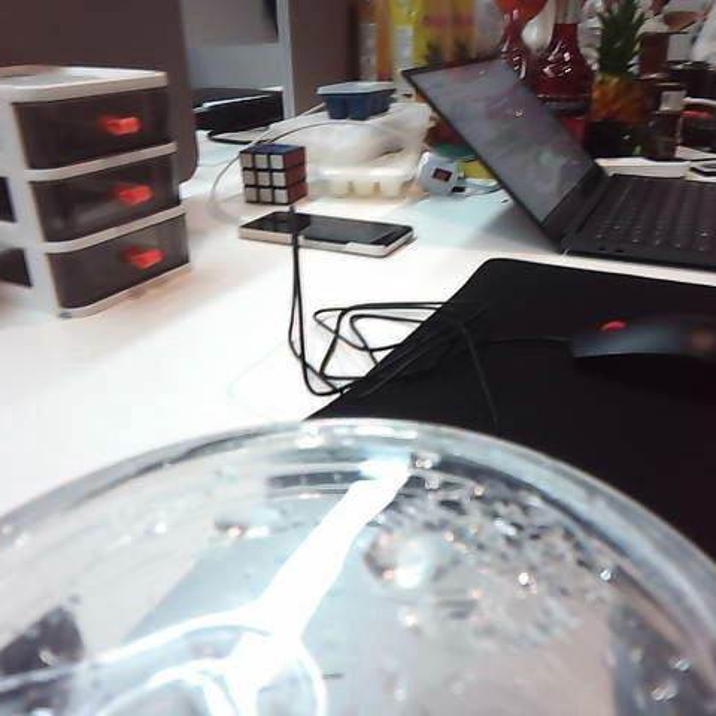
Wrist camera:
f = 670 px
**Question:** How far to go forward till I'm level with the black mouse?
**Answer:** Around 27.4 cm to go.

**Question:** Need the left-right offset of the black mouse wrt the fingertips.
**Answer:** It comes to 17.2 cm right.

